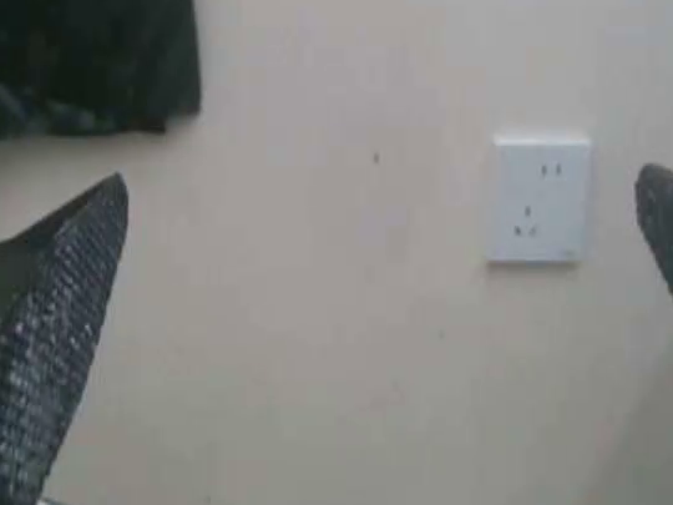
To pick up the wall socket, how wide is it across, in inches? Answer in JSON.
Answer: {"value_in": 4.0}
